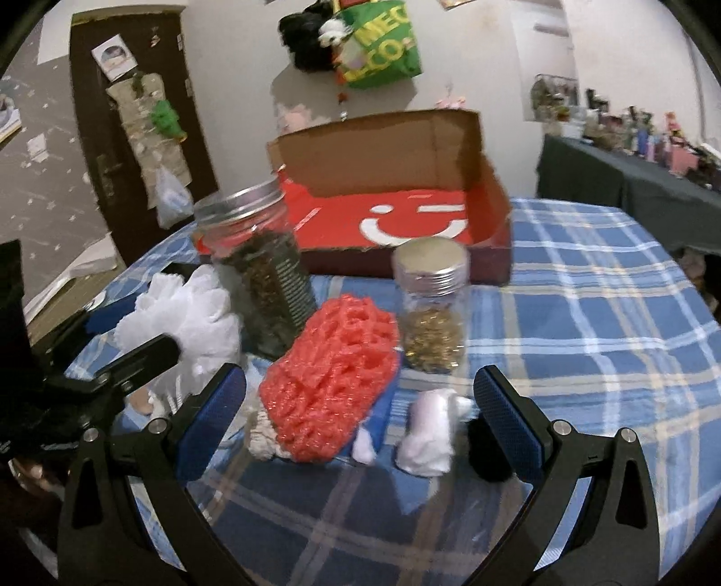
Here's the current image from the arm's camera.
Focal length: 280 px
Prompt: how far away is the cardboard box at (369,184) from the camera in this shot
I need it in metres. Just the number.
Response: 0.47

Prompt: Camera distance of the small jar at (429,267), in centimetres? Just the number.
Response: 13

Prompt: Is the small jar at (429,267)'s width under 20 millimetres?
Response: nope

